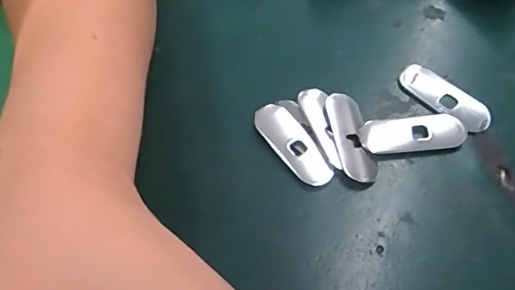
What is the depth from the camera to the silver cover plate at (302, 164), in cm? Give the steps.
Edge pixels: (262, 106), (326, 183)
Real span across the view ≈ 5.0 cm
Span in pixels = sqrt((326 - 262)^2 + (183 - 106)^2) = 100 px
Focal length ≈ 460 px
Distance from the camera = focal length * real span / span in pixels = 460 * 5.0 / 100 = 23.0 cm
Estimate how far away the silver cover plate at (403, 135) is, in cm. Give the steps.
Edge pixels: (359, 139), (465, 129)
Real span across the view ≈ 5.3 cm
Span in pixels = sqrt((465 - 359)^2 + (139 - 129)^2) = 106 px
Distance from the camera = focal length * real span / span in pixels = 460 * 5.3 / 106 = 23.0 cm
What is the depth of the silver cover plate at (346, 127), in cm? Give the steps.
Edge pixels: (336, 93), (365, 183)
Real span across the view ≈ 4.7 cm
Span in pixels = sqrt((365 - 336)^2 + (183 - 93)^2) = 95 px
Distance from the camera = focal length * real span / span in pixels = 460 * 4.7 / 95 = 22.8 cm
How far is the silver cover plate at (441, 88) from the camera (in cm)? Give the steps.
Edge pixels: (402, 71), (489, 126)
Real span across the view ≈ 5.3 cm
Span in pixels = sqrt((489 - 402)^2 + (126 - 71)^2) = 103 px
Distance from the camera = focal length * real span / span in pixels = 460 * 5.3 / 103 = 23.7 cm
